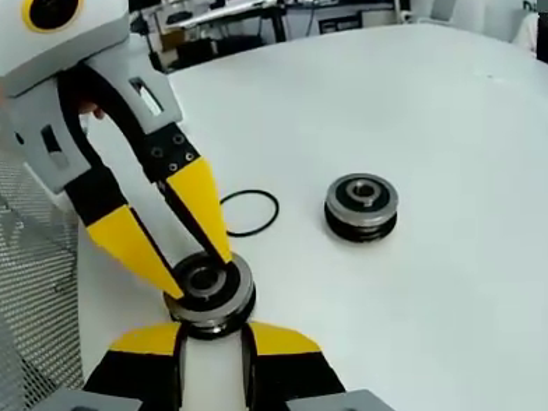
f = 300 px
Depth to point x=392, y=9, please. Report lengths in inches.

Approximately 63.4 inches.

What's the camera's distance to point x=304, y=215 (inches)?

Approximately 7.1 inches.

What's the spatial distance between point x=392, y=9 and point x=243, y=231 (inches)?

Approximately 84.7 inches.

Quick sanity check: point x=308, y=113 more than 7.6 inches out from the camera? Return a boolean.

True

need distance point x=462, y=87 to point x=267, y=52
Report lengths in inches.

Approximately 15.6 inches.

